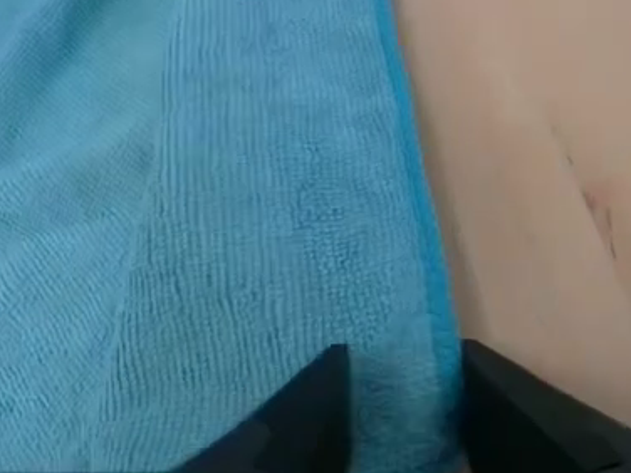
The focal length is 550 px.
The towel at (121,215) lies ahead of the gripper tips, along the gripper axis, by 5.4 cm.
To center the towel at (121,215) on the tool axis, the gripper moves 7.5 cm left and 1.8 cm up.
